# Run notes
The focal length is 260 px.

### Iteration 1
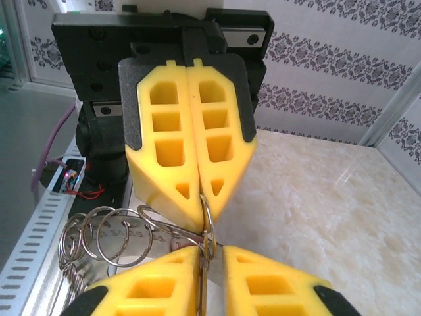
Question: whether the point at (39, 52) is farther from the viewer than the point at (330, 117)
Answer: no

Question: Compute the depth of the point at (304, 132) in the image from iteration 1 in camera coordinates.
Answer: ~82.3 centimeters

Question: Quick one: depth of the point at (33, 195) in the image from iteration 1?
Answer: ~39.1 centimeters


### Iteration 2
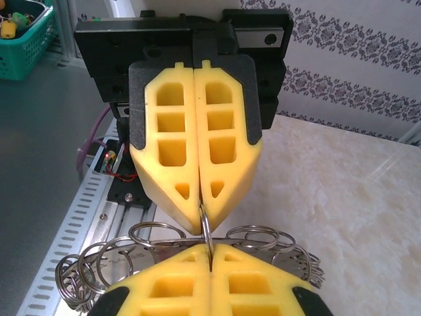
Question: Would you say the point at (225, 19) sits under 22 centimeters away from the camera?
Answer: yes

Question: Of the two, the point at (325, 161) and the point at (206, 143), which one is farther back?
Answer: the point at (325, 161)


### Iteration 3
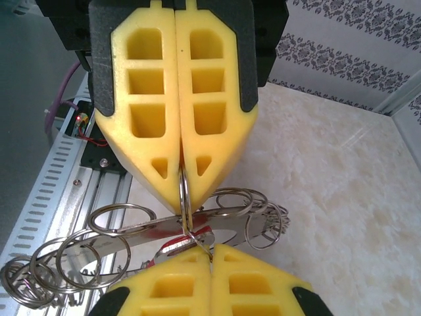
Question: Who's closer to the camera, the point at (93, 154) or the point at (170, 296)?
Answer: the point at (170, 296)

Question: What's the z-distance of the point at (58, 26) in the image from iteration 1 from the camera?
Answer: ~9.9 centimeters

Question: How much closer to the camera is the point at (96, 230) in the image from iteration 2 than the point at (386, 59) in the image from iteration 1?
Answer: 30.4 centimeters

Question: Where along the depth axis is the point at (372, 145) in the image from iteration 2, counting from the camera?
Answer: ~69.8 centimeters

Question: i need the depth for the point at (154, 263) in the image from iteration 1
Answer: ~7.6 centimeters

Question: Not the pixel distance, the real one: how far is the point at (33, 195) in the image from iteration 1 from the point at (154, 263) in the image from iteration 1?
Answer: ~40.4 centimeters

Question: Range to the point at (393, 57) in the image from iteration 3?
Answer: ~69.0 centimeters

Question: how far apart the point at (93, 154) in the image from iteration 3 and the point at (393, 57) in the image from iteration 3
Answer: ~78.2 centimeters

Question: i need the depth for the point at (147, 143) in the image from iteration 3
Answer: ~7.7 centimeters

